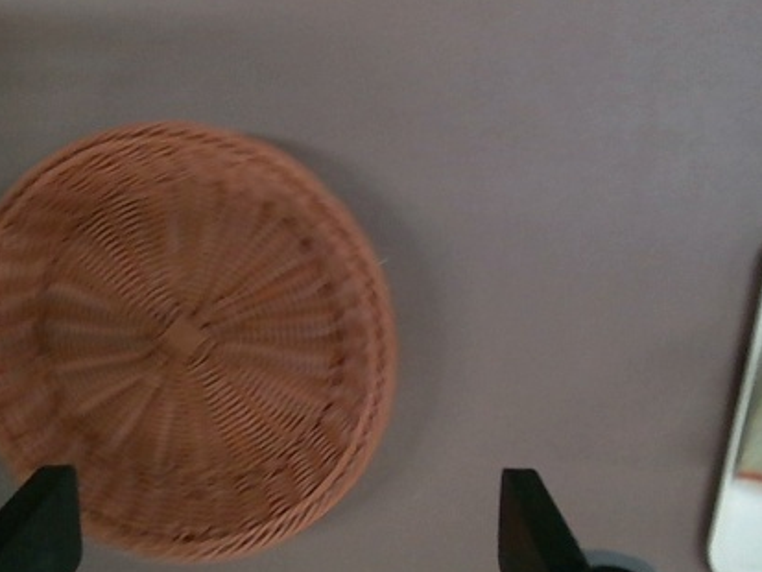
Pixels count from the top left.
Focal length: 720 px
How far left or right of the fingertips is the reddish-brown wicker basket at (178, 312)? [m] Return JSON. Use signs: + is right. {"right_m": -0.105}
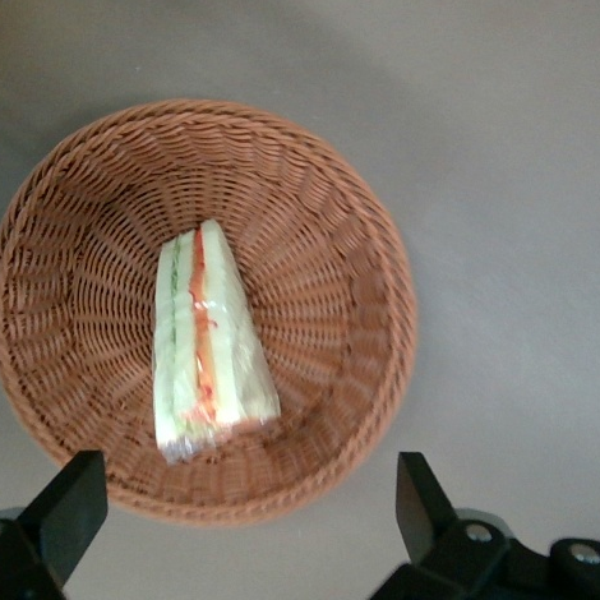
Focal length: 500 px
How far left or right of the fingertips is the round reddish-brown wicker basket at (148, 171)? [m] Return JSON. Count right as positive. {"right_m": -0.090}
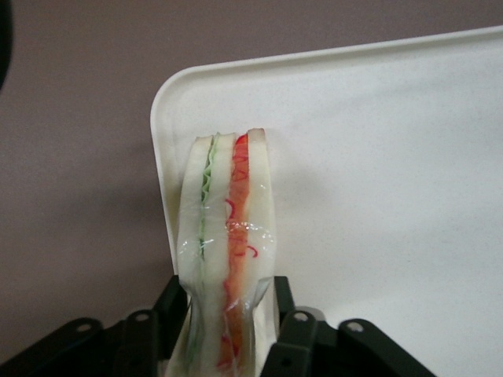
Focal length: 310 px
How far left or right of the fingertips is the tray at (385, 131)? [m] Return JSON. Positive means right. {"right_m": 0.099}
